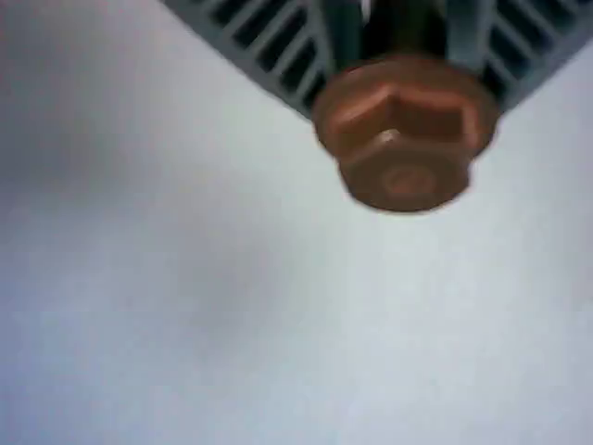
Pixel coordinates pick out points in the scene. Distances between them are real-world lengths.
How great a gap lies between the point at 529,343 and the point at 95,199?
0.340 metres

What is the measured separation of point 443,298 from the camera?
0.302m

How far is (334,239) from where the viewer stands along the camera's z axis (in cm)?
31.8

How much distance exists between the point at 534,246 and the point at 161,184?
0.287 m

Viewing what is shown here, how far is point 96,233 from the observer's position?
330 millimetres

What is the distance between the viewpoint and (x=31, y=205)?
335 mm

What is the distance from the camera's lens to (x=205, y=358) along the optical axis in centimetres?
30.3

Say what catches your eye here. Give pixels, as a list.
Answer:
- copper bolt [404, 138]

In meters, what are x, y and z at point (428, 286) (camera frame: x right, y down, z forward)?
(0.096, 0.046, 0.305)

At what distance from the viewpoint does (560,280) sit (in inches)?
11.80

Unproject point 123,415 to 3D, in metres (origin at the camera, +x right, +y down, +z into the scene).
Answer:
(-0.122, 0.137, 0.298)

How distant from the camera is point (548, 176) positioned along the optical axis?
12.49 inches

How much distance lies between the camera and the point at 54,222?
1.091 feet

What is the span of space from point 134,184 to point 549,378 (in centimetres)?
33.6

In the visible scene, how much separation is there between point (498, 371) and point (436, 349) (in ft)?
0.141
